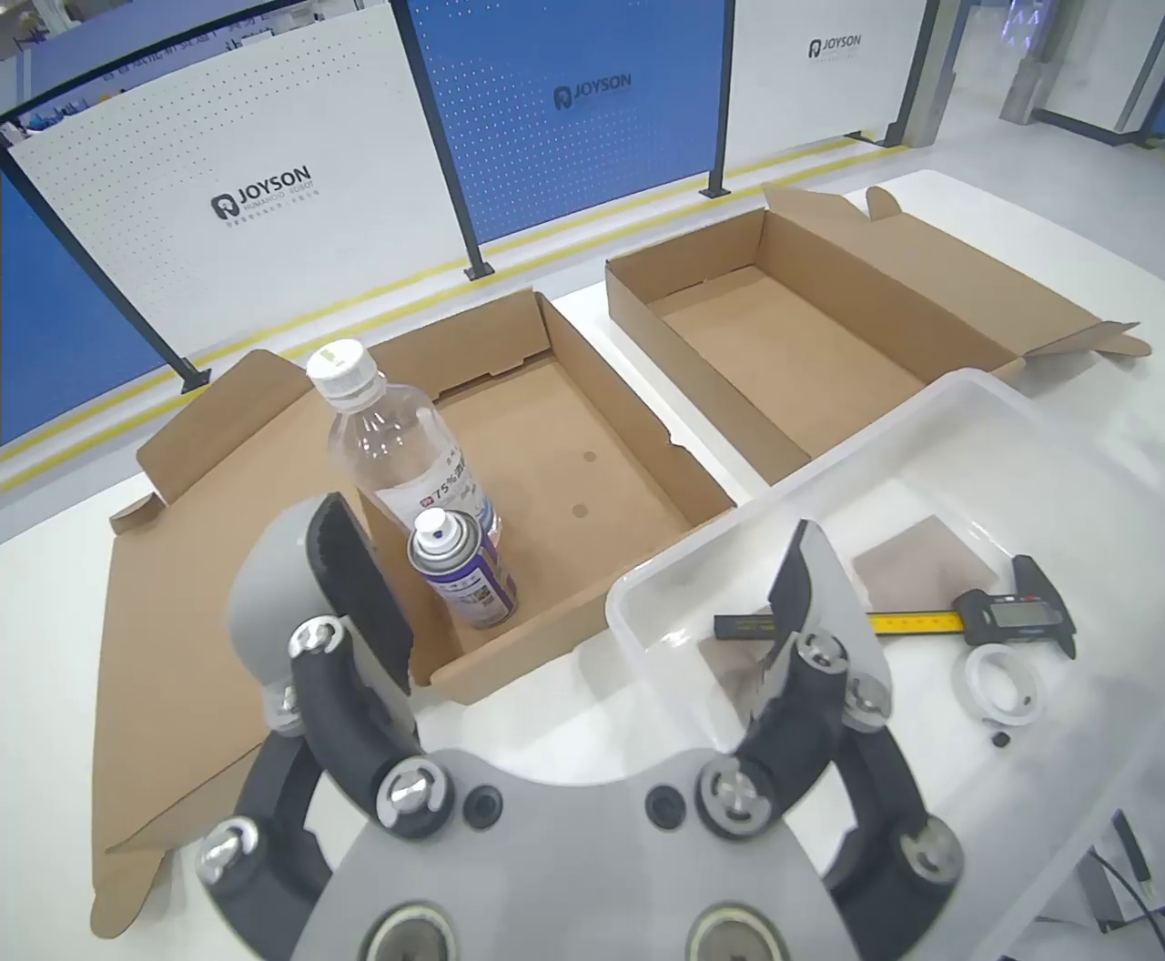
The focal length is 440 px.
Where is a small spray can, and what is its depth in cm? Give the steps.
Pixel: (450, 551)
Opposite edges: (436, 591), (490, 541)
Size in the image = √((490 - 436)² + (591 - 541)²) = 74 px
Real size ≈ 4.2 cm
Depth = focal length · real size / size in the image = 440 · 4.2 / 74 = 25.0 cm
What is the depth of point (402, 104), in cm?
162.8
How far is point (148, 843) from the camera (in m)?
0.215
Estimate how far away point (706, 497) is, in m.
0.304
